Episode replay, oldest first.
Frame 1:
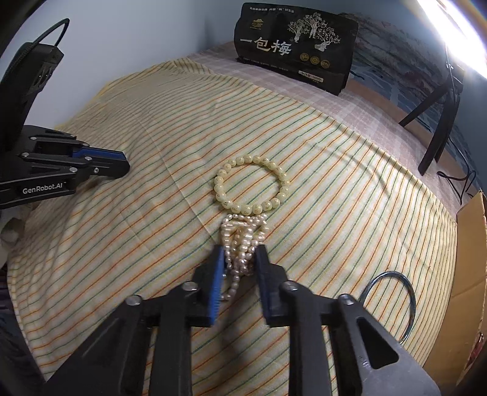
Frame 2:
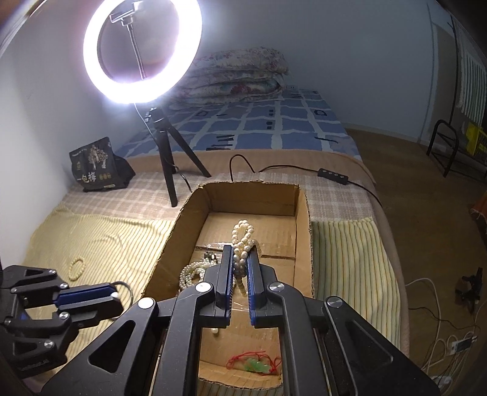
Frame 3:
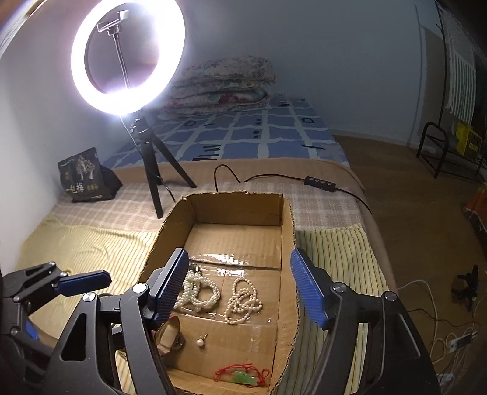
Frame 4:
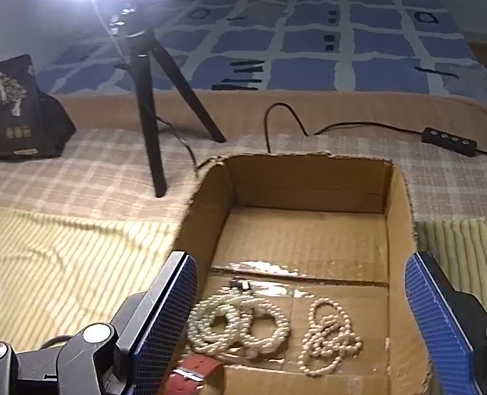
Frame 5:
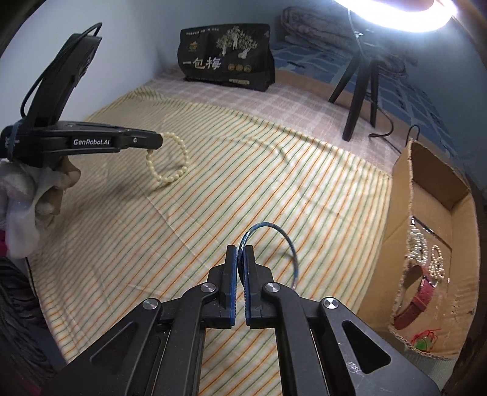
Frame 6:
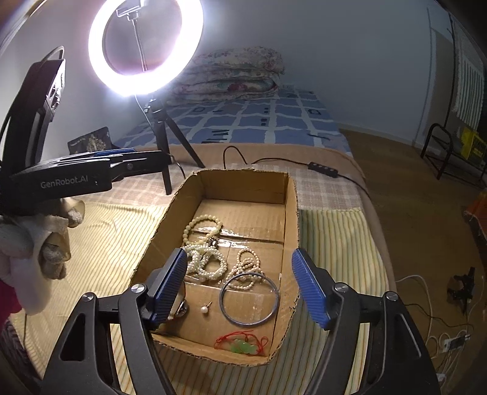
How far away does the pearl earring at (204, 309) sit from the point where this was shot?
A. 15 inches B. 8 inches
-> B. 8 inches
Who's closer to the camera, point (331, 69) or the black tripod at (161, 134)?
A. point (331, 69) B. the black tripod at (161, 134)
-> B. the black tripod at (161, 134)
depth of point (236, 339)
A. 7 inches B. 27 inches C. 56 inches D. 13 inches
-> A. 7 inches
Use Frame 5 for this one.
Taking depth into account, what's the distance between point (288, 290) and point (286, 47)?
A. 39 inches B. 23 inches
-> A. 39 inches
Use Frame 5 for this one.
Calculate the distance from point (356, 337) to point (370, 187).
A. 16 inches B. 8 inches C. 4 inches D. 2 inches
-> B. 8 inches
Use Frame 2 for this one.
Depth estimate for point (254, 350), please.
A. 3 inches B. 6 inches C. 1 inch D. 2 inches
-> B. 6 inches
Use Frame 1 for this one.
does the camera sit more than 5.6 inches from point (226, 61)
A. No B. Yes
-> B. Yes
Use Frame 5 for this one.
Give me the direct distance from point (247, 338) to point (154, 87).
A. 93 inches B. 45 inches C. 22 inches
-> C. 22 inches
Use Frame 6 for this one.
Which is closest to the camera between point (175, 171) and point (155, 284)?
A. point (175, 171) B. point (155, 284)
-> B. point (155, 284)
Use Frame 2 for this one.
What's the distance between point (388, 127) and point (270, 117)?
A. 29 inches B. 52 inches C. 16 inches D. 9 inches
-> B. 52 inches
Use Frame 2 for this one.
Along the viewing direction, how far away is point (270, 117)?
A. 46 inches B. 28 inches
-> B. 28 inches
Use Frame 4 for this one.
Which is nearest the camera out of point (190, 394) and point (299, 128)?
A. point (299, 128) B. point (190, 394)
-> B. point (190, 394)
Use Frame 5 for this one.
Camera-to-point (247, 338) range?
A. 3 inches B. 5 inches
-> B. 5 inches
